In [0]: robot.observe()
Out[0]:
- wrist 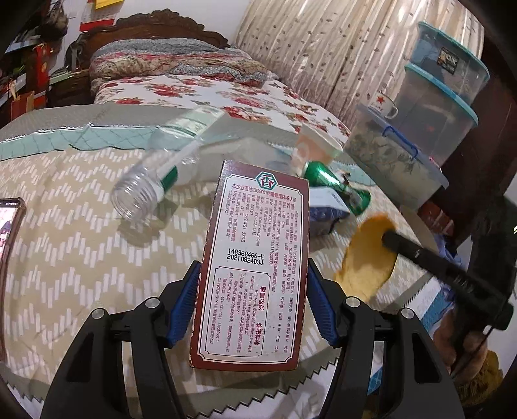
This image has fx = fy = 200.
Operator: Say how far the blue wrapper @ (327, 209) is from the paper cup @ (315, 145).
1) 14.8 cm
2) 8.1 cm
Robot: 1
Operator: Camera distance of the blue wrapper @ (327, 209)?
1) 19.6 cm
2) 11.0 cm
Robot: 1
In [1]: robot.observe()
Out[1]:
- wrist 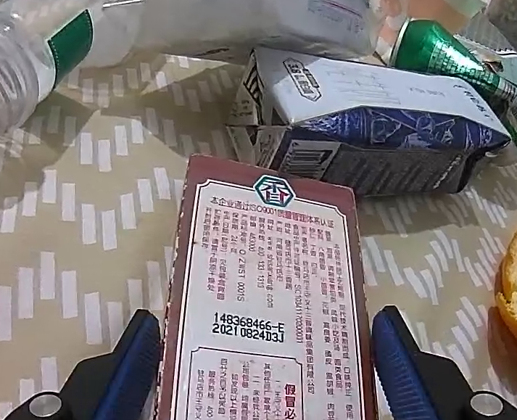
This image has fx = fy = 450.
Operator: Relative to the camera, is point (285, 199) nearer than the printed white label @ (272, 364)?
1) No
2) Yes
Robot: 1
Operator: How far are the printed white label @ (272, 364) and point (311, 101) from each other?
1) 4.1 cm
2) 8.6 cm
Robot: 2
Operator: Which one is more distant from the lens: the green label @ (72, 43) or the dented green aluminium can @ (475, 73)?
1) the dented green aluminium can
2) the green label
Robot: 1
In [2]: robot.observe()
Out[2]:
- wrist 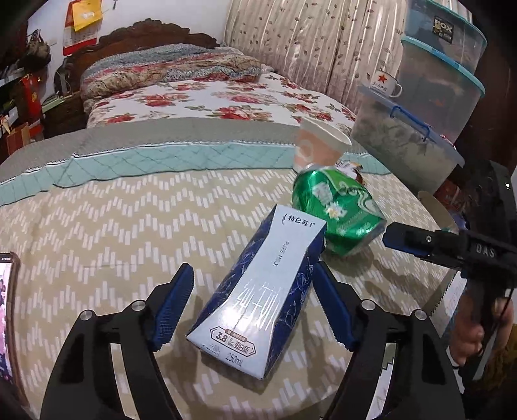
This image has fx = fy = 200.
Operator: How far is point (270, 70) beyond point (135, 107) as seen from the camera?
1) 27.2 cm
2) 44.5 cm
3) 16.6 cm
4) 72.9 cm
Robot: 4
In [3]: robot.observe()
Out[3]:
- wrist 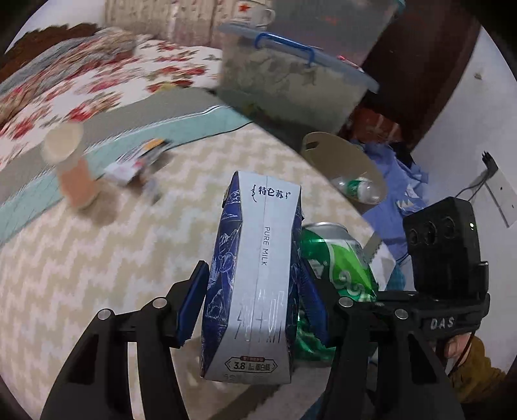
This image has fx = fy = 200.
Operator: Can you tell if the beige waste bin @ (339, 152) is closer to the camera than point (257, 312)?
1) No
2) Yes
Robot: 1
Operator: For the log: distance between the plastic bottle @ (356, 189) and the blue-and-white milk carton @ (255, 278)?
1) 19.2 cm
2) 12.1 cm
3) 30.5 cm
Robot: 3
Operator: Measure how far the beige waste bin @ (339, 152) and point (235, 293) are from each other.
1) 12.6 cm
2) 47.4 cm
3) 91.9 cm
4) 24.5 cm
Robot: 2
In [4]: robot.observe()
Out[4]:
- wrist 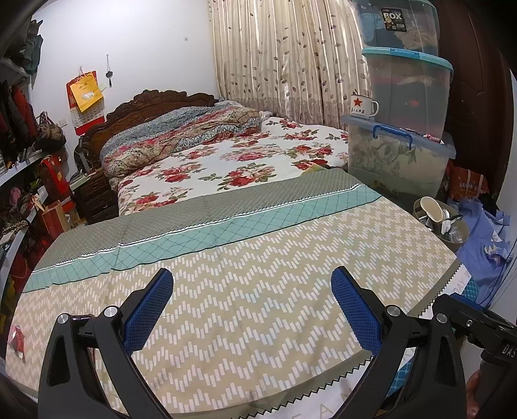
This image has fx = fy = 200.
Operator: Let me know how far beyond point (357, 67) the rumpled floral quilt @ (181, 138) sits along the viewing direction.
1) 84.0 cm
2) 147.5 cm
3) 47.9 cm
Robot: 3
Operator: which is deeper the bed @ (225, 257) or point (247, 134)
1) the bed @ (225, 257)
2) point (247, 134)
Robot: 2
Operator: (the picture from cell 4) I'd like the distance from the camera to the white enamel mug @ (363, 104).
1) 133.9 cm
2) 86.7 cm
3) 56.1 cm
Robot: 3
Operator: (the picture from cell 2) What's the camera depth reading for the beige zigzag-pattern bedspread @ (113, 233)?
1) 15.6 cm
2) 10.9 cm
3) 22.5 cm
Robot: 1
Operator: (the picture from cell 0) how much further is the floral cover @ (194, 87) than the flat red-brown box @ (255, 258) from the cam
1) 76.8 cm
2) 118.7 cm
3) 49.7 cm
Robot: 1
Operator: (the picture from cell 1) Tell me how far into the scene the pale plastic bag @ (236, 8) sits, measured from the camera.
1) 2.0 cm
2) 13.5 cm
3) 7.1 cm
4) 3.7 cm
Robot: 2
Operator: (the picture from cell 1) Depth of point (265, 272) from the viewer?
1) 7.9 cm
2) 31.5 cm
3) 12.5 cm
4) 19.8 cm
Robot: 3
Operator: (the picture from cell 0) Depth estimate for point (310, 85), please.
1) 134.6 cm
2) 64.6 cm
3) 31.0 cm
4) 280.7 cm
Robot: 1
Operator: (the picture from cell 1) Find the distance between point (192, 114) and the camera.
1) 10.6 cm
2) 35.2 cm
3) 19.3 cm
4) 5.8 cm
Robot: 3
